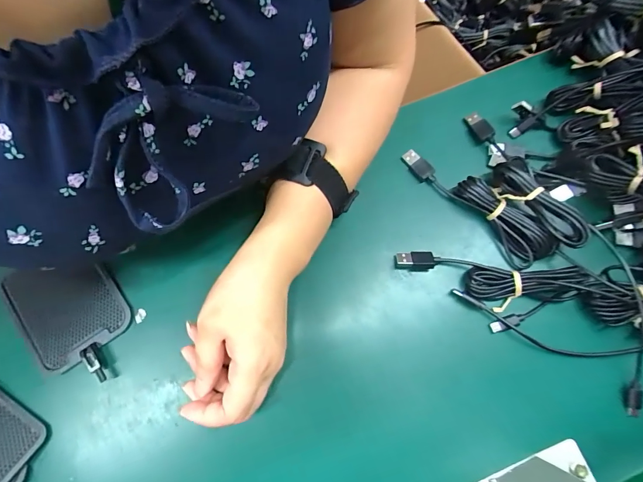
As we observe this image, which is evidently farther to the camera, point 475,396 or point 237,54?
point 475,396

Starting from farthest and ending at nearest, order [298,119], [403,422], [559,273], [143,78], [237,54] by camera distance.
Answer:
[403,422] → [559,273] → [298,119] → [237,54] → [143,78]

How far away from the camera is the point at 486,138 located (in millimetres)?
345

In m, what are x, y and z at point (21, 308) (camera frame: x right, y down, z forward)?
(-0.244, 0.055, 0.307)

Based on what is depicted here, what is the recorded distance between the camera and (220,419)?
0.804 ft

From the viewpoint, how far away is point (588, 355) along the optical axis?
289 mm

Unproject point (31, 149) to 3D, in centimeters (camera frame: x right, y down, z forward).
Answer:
(-12.5, -4.0, 16.3)

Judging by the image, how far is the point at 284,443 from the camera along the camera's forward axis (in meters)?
0.383

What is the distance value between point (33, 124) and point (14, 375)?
0.240 metres

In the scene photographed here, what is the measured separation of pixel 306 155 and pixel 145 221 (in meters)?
0.125

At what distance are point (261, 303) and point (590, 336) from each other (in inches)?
9.95

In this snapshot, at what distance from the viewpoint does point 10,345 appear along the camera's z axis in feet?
0.993

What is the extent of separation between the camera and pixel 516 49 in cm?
53.1

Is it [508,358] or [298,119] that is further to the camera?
[508,358]

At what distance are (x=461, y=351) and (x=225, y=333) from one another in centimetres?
19.3

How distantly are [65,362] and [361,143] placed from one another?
0.289 meters

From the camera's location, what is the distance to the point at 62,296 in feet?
1.011

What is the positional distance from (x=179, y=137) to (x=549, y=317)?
0.293m

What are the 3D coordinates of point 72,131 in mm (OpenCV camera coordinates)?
(-110, -49, 167)

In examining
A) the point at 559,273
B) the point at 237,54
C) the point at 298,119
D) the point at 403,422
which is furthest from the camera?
the point at 403,422

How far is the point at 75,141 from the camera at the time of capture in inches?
6.69

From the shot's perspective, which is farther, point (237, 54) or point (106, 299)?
point (106, 299)

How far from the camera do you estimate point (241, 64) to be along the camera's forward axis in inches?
7.35
